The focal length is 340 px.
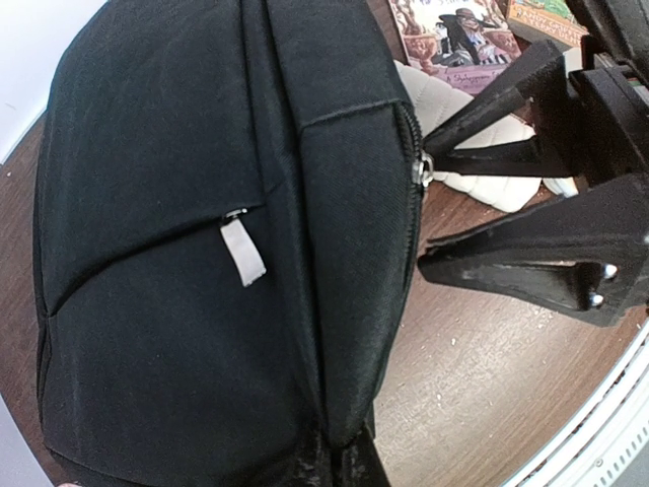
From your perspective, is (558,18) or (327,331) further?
(558,18)

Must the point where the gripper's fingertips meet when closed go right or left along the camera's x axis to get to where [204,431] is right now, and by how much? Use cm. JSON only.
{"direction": "left", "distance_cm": 4.5}

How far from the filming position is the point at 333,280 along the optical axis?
8.6 centimetres

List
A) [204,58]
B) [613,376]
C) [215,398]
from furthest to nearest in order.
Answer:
[613,376]
[204,58]
[215,398]

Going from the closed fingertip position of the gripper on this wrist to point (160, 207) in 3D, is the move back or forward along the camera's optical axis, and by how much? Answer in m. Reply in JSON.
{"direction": "forward", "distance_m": 0.021}

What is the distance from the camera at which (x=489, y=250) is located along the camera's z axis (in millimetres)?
95

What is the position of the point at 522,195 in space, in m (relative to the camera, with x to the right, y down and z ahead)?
(0.156, -0.048, 0.249)

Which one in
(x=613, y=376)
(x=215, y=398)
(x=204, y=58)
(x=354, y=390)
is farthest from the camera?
(x=613, y=376)

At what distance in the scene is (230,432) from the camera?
0.317 feet

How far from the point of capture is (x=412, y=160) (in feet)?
0.299

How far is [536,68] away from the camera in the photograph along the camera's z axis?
0.100 metres

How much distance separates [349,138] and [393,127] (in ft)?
0.044

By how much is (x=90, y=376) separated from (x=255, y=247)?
11.3 centimetres

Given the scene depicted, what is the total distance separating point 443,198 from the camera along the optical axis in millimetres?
291

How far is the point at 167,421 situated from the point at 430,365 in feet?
0.739

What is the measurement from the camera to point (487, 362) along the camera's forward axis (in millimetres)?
273

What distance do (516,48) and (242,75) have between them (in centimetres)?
32.9

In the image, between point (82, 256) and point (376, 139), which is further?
point (82, 256)

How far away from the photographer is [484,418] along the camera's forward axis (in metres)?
0.267

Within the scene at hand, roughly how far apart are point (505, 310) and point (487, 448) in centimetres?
13.3

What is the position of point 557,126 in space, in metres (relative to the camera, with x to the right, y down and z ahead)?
(0.096, -0.055, 0.118)

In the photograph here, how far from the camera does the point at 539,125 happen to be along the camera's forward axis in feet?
0.396

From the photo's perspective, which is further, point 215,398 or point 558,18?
point 558,18

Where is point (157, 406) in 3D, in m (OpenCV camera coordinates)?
(-0.067, 0.058, 0.109)

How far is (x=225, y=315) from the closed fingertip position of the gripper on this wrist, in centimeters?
4.9

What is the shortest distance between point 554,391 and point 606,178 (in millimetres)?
249

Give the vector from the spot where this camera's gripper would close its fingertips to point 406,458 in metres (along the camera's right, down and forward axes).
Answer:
(0.065, 0.131, 0.173)
